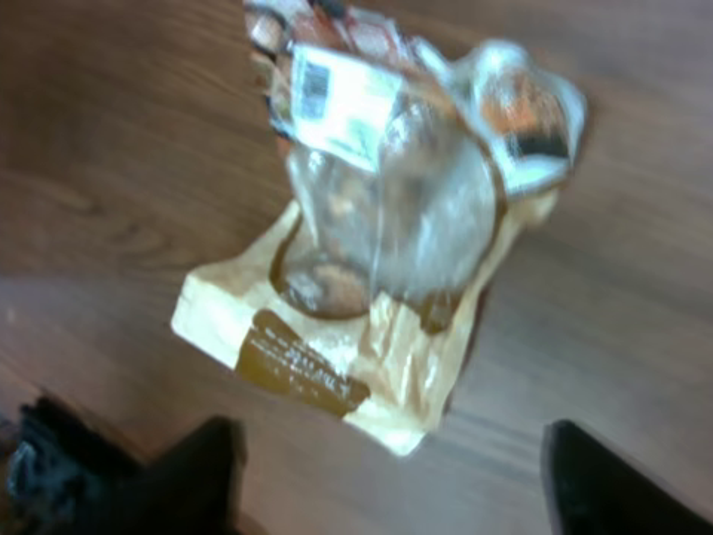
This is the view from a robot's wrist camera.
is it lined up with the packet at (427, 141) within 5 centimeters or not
Yes

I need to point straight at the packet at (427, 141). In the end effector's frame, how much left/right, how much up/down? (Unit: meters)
Right 0.008 meters, then up 0.036 meters

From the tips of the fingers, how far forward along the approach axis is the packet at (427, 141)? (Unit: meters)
0.123 meters

